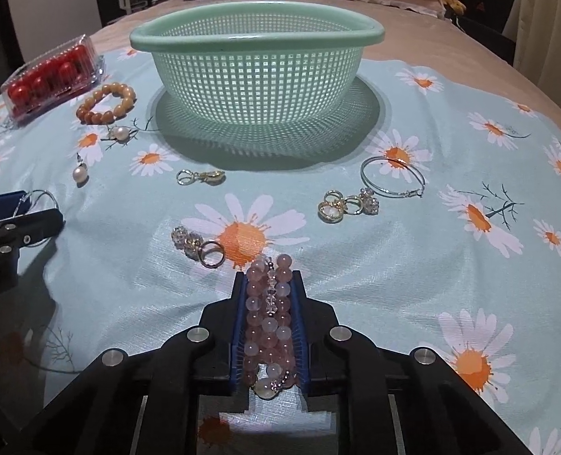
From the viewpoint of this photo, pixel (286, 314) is 4.2 inches away.
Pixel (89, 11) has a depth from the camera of 51.4 inches.
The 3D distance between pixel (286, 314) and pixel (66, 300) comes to 4.5 inches.
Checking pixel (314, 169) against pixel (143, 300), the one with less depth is pixel (143, 300).
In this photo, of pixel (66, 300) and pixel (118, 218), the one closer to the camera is pixel (66, 300).
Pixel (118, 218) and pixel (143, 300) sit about 2.3 inches from each other.
